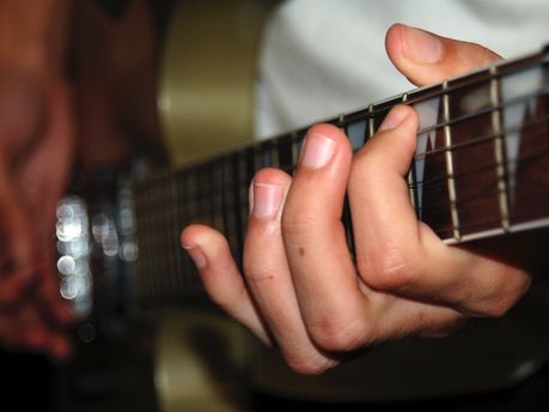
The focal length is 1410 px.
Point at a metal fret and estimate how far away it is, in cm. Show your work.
Position in the image: (499, 151)
Endpoints: (492, 66), (506, 230)
Apparent size = sqrt((506 - 492)^2 + (230 - 66)^2) = 165 px
True size ≈ 4.3 cm
Distance = focal length * true size / apparent size = 1410 * 4.3 / 165 = 36.7 cm
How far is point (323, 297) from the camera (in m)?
0.414
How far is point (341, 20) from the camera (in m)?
0.519
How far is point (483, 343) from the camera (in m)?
0.521
